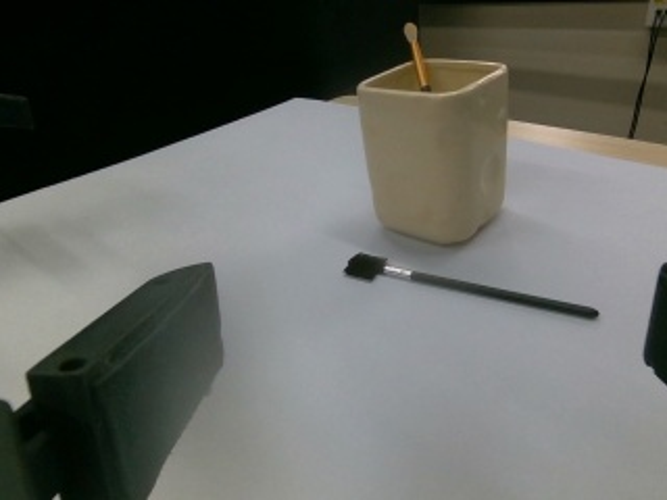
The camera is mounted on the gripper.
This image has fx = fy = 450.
Edge to edge, the cream square cup spans 3.9 in.
The z-distance from the camera to the small black brush is 11.2 in.
The distance from the camera to the cream square cup comes out to 11.0 in.
The physical length of the cream square cup comes to roughly 5.4 in.
A straight line from the small black brush at [470, 284] to the thin wooden-handled stick at [415, 55] would be 6.9 in long.
